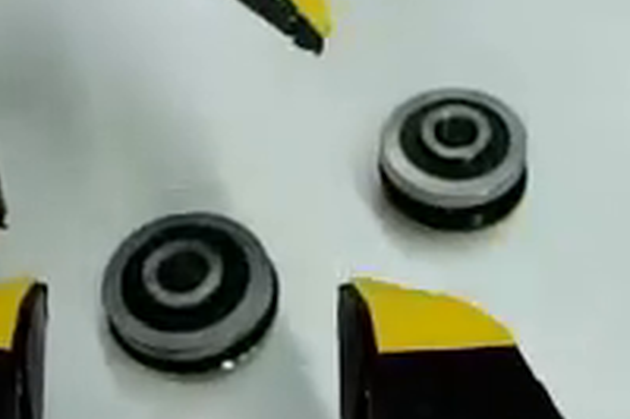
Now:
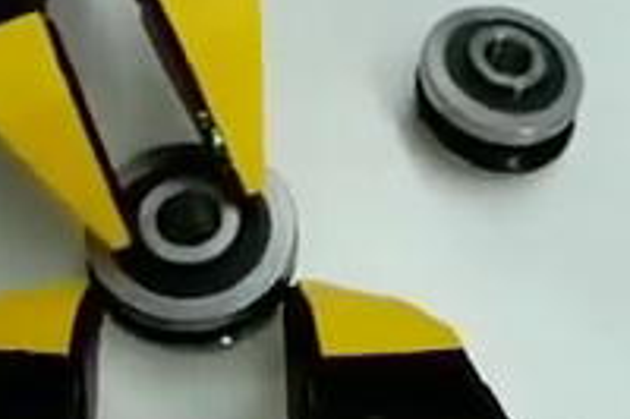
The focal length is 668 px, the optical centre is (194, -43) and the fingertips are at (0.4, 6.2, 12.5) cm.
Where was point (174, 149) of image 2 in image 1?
[167, 220]
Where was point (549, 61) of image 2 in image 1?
[494, 128]
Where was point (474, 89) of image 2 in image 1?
[428, 165]
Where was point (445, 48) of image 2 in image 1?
[400, 134]
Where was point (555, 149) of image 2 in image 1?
[511, 202]
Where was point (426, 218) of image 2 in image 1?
[397, 275]
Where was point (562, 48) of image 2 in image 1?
[505, 114]
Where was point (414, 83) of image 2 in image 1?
[376, 165]
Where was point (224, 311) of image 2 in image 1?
[221, 340]
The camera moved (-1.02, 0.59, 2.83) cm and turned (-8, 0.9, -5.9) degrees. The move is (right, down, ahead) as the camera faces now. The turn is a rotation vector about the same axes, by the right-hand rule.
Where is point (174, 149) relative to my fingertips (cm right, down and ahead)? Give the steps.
Match in image 1: (167, 220)
Lens distortion: too large to triangulate
Estimated depth ≈ 13.5 cm
Right of the camera = (x - centre x) · depth / focal length = (174 - 194) · 13.5 / 668 = -0.4 cm
Down from the camera = (y - centre y) · depth / focal length = (149 - (-43)) · 13.5 / 668 = 3.9 cm
Offset = (right, down, depth) - fingertips = (-0.4, 3.9, 13.5) - (0.4, 6.2, 12.5) = (-0.8, -2.3, 1.0) cm
Between the fingers? no
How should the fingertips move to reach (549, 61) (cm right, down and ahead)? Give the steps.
Match in image 1: (494, 128)
Lens distortion: too large to triangulate
Estimated depth ≈ 14.4 cm
Right of the camera ≈ 8.6 cm
Down from the camera ≈ 2.5 cm
Offset = (right, down, depth) - fingertips = (8.6, 2.5, 14.4) - (0.4, 6.2, 12.5) = (8.2, -3.7, 1.9) cm
Between the fingers? no
